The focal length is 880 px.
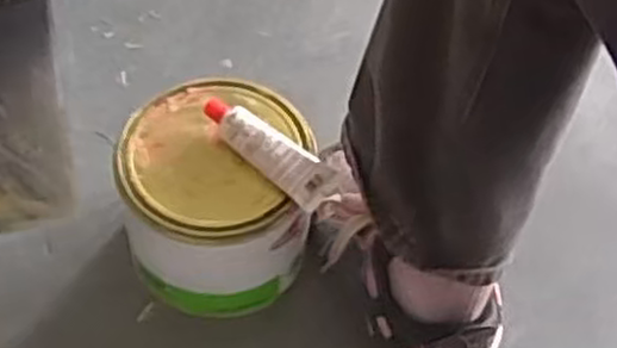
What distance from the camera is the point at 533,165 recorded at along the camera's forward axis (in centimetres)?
61.7

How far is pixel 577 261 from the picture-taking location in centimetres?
82.7

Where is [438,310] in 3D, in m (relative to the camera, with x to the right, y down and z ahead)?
(0.100, 0.104, 0.684)

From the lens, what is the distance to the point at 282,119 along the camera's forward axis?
0.73 meters

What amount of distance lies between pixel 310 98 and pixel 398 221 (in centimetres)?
33.4

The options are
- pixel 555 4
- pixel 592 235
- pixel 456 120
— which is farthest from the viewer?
pixel 592 235

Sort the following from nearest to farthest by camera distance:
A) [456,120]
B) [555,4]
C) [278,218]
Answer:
[555,4] → [456,120] → [278,218]

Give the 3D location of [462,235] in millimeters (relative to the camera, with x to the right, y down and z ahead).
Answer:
(112, 44, 648)

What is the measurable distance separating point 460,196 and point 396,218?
0.05 meters

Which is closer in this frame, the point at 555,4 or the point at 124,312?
the point at 555,4

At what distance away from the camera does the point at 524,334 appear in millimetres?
785

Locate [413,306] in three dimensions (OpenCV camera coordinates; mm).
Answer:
(81, 102, 688)

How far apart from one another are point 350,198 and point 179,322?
0.18m

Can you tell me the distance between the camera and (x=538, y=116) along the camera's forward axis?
0.59m

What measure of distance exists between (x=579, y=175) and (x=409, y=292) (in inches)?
10.56

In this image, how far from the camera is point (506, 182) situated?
62.9 centimetres

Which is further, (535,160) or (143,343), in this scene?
(143,343)

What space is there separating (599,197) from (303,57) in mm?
338

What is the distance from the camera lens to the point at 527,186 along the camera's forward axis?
24.67 inches

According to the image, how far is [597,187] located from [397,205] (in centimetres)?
30.0

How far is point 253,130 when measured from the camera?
704 millimetres

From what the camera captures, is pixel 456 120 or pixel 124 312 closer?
pixel 456 120

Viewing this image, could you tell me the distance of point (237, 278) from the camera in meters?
0.73
